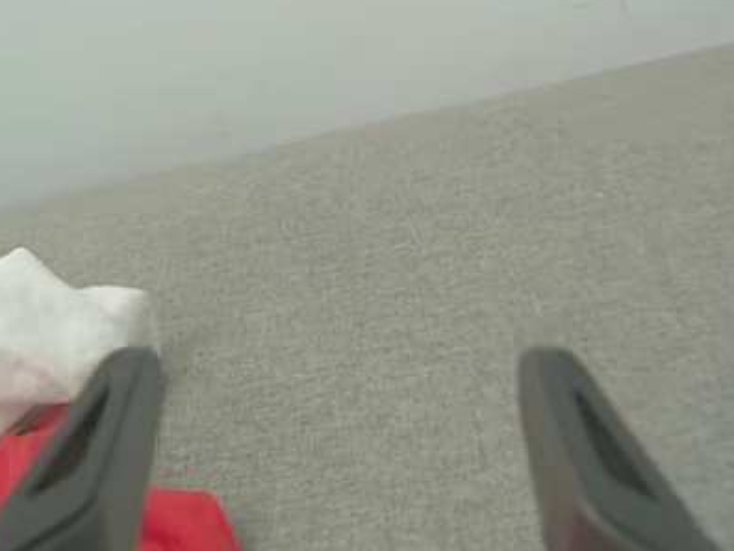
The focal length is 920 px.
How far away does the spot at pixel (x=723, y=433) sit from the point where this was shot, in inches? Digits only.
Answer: 9.5
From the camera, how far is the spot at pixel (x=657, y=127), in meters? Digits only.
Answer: 0.379
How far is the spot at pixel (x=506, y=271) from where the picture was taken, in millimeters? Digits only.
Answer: 313
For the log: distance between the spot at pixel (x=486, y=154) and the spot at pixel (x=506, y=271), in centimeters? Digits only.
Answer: 9.1
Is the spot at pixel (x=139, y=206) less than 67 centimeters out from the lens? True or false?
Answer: true
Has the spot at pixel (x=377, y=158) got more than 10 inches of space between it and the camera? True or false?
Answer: true
